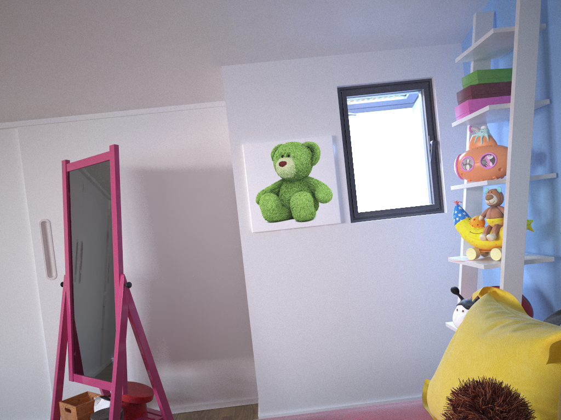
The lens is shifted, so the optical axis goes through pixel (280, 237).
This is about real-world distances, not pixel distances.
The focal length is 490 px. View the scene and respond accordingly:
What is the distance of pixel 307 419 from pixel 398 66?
1782 mm

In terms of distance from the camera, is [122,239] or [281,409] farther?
[122,239]

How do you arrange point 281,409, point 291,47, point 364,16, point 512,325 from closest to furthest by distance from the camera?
point 512,325
point 364,16
point 291,47
point 281,409

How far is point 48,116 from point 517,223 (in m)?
2.42

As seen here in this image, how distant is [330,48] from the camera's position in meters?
2.36

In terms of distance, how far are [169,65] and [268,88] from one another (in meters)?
0.49

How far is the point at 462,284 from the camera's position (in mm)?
2115

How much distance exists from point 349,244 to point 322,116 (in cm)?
66

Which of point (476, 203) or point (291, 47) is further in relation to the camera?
point (291, 47)

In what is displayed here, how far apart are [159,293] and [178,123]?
983 millimetres

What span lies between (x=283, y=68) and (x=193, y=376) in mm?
1781

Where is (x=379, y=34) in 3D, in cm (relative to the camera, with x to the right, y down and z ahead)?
(47, -95, 229)

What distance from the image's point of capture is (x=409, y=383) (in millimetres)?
2496

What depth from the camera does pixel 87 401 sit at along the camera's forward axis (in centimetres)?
253

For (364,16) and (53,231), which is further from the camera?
(53,231)

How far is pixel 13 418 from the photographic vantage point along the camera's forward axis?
2.81 meters

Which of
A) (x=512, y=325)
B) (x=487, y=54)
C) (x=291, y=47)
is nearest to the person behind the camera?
(x=512, y=325)

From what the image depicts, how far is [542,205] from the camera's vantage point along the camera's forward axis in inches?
74.5

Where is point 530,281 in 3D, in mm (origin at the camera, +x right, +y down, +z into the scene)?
(1052, 188, 2040)

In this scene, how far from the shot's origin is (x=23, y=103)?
2.53 metres

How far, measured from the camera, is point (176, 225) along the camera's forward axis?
2782mm

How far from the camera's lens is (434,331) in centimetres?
249

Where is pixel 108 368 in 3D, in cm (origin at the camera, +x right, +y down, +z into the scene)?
(-81, 62, 228)
